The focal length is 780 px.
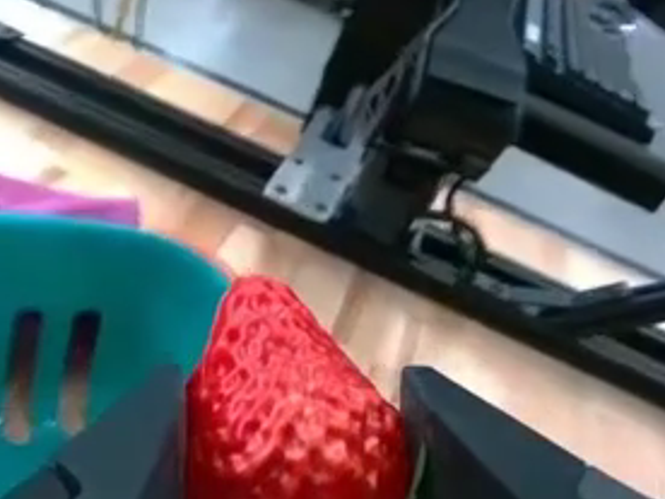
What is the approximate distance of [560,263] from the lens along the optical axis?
0.719 metres

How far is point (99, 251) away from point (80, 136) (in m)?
0.277

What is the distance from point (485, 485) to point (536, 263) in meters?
0.641

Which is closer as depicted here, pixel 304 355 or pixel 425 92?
pixel 304 355

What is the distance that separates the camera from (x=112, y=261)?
330mm

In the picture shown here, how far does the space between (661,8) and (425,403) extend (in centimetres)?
17.4

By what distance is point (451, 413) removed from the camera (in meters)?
0.091

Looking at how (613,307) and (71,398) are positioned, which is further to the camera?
(613,307)

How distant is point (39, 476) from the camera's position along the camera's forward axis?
69 mm

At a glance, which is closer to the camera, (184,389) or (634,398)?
(184,389)

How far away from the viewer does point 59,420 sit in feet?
1.162

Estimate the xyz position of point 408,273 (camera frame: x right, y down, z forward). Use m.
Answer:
(0.052, 0.018, 0.574)

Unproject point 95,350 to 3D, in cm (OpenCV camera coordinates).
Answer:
(-11.1, 4.7, 35.1)

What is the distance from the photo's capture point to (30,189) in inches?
18.63

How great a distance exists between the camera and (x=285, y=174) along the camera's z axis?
60.0cm

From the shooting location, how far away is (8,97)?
0.567 metres

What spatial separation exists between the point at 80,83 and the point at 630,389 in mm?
475
